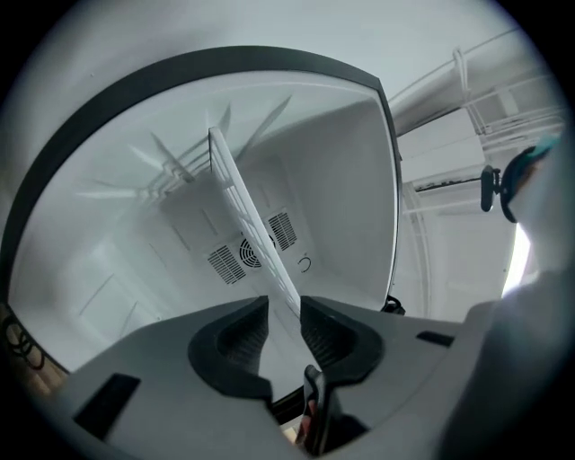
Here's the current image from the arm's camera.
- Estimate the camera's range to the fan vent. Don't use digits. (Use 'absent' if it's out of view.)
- twenty-eight centimetres
